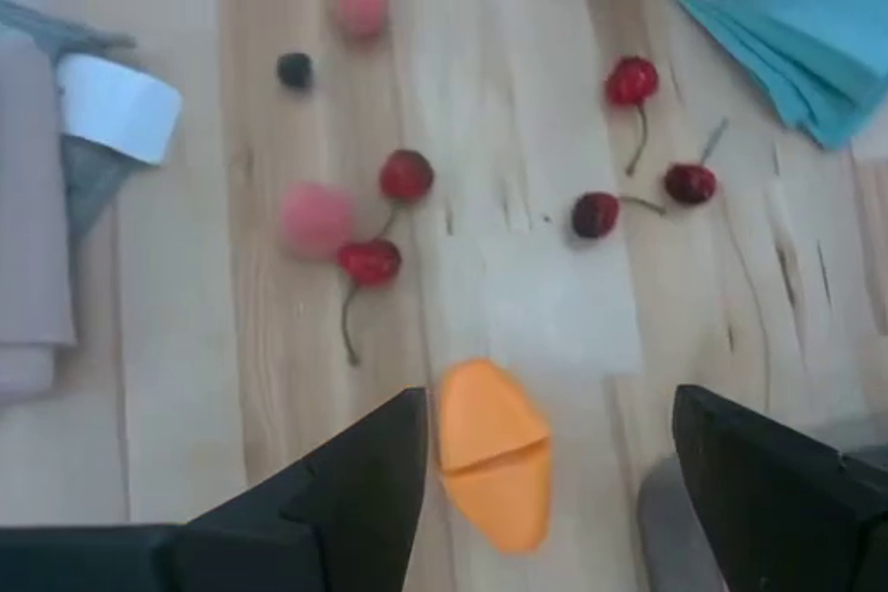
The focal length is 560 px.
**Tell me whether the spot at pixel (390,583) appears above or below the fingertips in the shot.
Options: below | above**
below

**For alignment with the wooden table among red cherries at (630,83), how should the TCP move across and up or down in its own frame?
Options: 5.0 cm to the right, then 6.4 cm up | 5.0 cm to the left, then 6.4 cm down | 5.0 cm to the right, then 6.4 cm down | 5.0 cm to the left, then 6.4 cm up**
5.0 cm to the right, then 6.4 cm up

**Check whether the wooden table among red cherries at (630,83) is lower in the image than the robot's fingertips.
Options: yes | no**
no

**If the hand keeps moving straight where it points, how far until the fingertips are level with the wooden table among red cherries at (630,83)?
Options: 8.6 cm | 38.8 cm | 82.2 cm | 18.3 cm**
18.3 cm

